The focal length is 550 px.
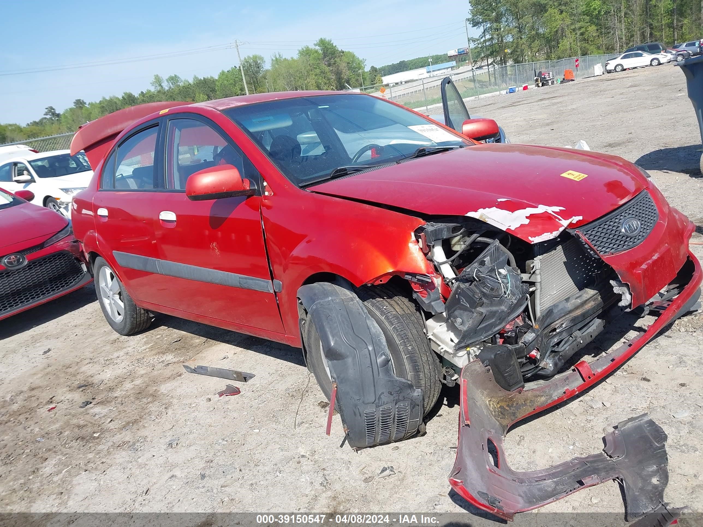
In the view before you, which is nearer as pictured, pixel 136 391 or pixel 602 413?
pixel 602 413

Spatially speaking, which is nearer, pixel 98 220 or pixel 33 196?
pixel 98 220

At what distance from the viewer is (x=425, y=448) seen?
265 cm

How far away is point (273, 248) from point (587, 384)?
172 cm

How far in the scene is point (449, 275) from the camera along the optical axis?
2393 millimetres

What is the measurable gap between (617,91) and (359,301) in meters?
20.4

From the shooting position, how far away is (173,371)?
4.11 meters

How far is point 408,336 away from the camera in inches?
99.2

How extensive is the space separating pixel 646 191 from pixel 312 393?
217 centimetres

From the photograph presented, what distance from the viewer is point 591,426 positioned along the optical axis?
256cm

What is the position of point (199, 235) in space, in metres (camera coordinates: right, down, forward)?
(-0.97, -0.18, 3.47)

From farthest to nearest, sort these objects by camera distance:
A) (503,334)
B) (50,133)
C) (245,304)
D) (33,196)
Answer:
(50,133) > (33,196) > (245,304) > (503,334)

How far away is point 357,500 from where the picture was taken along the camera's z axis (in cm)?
238

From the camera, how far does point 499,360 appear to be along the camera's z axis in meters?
2.32

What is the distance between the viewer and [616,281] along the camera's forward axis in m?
2.50

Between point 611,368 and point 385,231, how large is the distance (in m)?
1.22

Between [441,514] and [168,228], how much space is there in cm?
253

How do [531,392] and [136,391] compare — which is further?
[136,391]

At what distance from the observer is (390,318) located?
2547 millimetres

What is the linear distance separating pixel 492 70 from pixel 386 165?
126ft

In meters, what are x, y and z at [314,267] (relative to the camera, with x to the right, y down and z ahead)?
(-0.19, 0.02, 2.76)

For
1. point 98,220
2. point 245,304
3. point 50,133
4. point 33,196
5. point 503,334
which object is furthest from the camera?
point 50,133

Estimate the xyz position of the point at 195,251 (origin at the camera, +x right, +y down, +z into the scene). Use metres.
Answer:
(-1.02, -0.08, 3.55)
